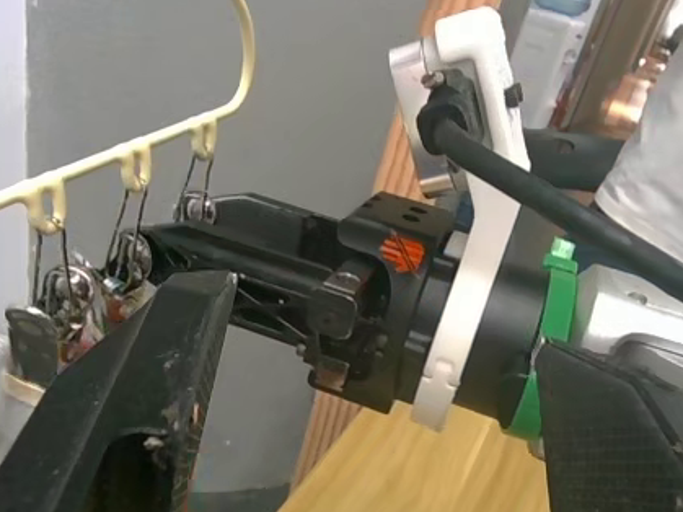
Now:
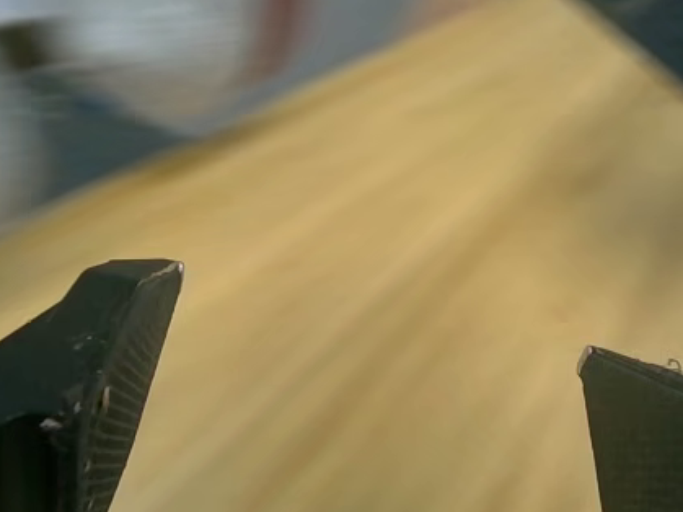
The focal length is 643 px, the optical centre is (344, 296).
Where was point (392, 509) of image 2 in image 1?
out of view
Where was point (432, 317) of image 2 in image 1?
out of view
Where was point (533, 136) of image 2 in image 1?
[540, 509]
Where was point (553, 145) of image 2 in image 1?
out of view
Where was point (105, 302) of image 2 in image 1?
on the gripper
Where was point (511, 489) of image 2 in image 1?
out of view
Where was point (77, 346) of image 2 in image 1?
on the gripper
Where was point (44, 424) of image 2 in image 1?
on the gripper
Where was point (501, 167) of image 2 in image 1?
out of view
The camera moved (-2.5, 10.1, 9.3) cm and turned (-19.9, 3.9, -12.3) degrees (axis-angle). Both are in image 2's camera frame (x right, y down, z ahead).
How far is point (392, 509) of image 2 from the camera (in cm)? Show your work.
In image 1: out of view, so can't triangulate
Estimated depth ≈ 20.3 cm
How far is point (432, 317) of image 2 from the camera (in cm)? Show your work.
In image 1: out of view, so can't triangulate
Estimated depth ≈ 25.9 cm
